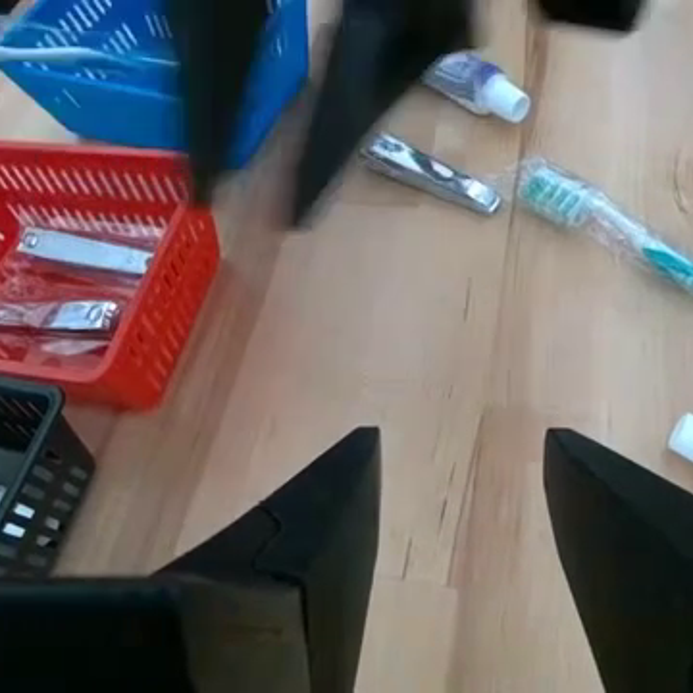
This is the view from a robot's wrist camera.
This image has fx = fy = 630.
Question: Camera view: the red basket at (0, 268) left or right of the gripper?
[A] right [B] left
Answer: B

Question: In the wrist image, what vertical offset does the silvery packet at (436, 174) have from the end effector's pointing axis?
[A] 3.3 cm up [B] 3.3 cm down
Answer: A

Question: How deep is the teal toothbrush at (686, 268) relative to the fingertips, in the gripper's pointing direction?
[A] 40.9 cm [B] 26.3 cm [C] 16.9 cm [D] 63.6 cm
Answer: C

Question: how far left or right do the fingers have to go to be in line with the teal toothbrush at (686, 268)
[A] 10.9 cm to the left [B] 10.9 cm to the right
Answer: B

